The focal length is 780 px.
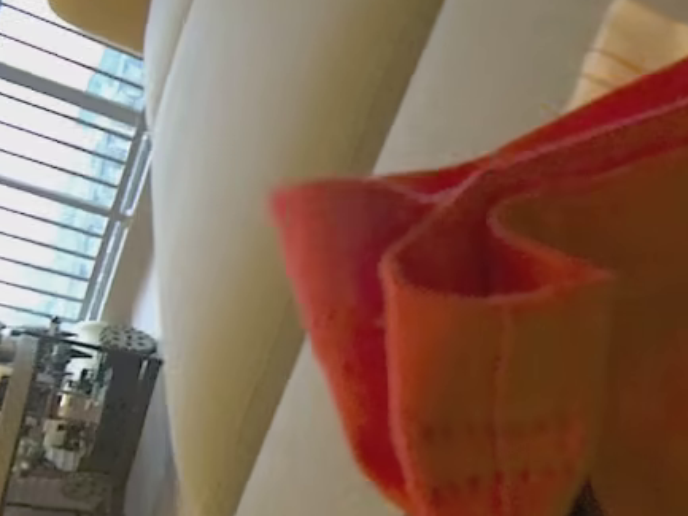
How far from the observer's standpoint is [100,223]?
3.536m

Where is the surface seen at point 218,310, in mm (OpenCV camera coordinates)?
(-103, 45, 698)

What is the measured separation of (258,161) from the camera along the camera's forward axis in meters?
0.676

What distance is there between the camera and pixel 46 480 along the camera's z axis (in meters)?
2.631

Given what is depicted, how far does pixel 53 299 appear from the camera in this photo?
3652 millimetres

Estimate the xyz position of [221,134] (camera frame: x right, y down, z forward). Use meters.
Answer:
(-0.121, -0.127, 0.851)

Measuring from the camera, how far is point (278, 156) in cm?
63.1

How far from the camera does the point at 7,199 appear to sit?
343.9 centimetres

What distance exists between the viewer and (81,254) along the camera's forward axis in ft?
11.776

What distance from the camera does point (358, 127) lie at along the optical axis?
57.0 cm

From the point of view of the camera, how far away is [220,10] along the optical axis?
1081 millimetres
